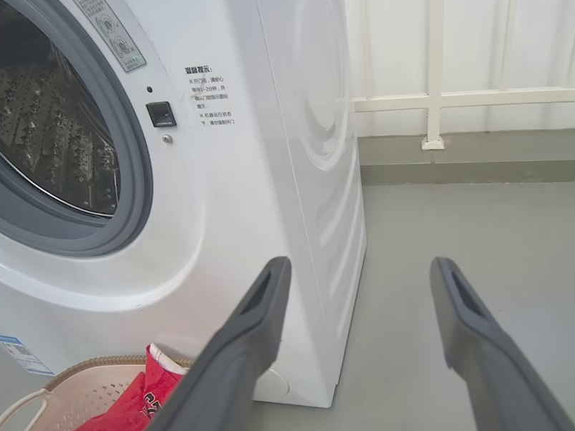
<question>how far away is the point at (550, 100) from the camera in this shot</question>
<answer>89.6cm.</answer>
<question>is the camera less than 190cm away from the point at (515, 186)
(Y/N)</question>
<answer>Y.</answer>
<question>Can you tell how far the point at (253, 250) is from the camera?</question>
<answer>36.7cm.</answer>
